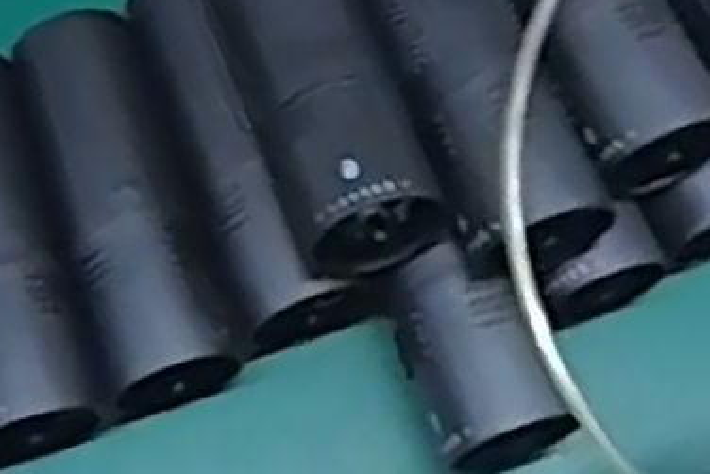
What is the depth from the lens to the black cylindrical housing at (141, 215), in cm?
59.3
